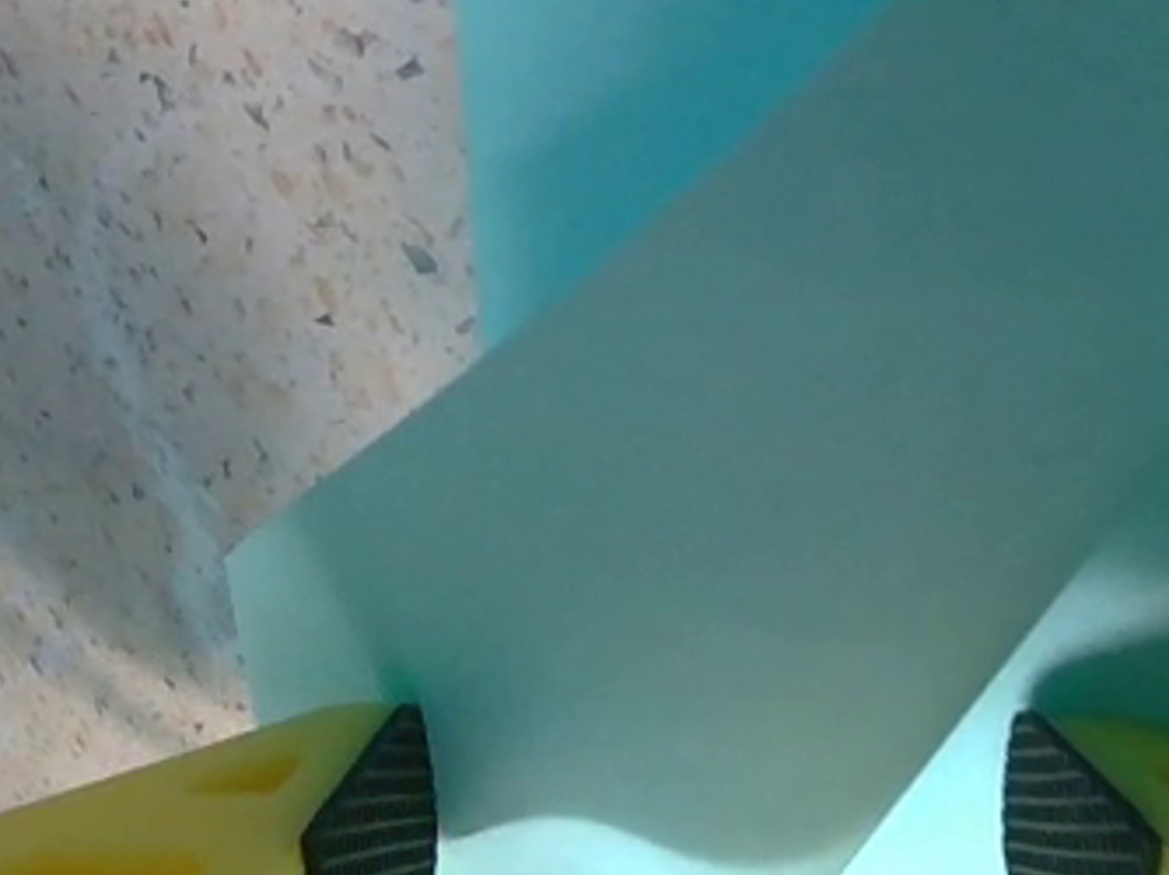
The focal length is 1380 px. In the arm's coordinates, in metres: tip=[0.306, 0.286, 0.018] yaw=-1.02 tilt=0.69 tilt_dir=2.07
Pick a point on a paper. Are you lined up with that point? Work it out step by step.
Paper: pixel (701, 561)
Going straight down, the gripper lands at: (732, 771)
Error right in the image ≈ -0.001 m
Error up in the image ≈ 0.017 m
Image right, in the arm's axes = (cos(yaw), sin(yaw)) = (cos(-1.02), sin(-1.02)) = (0.523, -0.852)
Image up, in the arm's axes = (-sin(yaw), cos(yaw)) = (0.852, 0.523)
Move = error right × image right + error up × image up = -0.001 × (0.523, -0.852) + 0.017 × (0.852, 0.523) = (0.014, 0.010) m
Goal = tip + move = (0.306, 0.286) + (0.014, 0.010) = (0.320, 0.296) m
Distance to move = √(0.014² + 0.010²) = 0.017 m
Lined up (within 0.02 m)? 0.017 < 0.02, so yes
